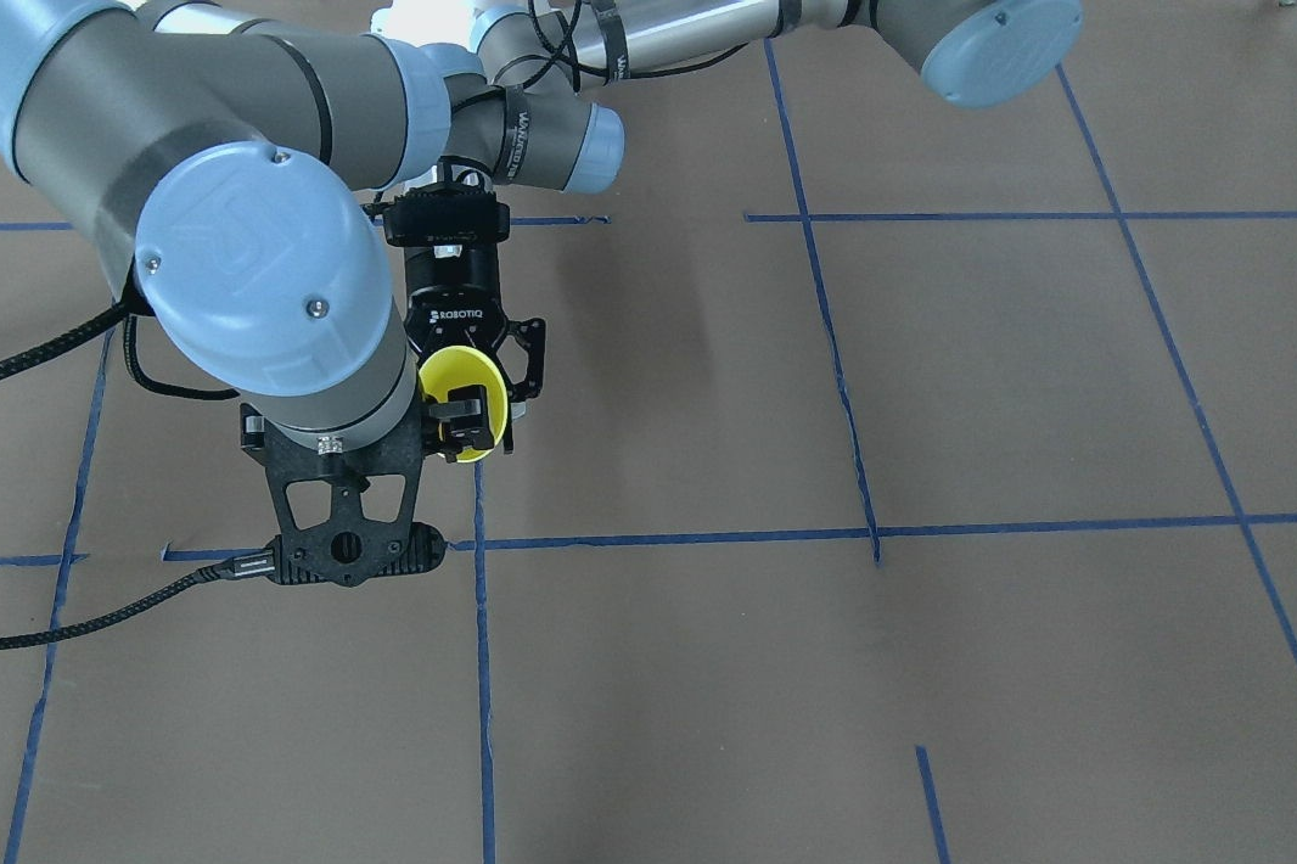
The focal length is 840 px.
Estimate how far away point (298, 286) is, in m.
0.263
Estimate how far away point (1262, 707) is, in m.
0.805
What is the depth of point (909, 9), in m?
0.738
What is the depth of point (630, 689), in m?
0.784
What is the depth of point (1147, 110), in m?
1.124
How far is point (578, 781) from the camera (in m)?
0.749
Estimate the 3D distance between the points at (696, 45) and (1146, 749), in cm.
78.1
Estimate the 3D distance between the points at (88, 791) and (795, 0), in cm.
95.8
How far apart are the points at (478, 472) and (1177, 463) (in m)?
0.754
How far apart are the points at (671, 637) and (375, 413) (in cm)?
52.7
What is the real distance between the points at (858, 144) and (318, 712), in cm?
92.6
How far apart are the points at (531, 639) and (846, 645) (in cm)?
30.4
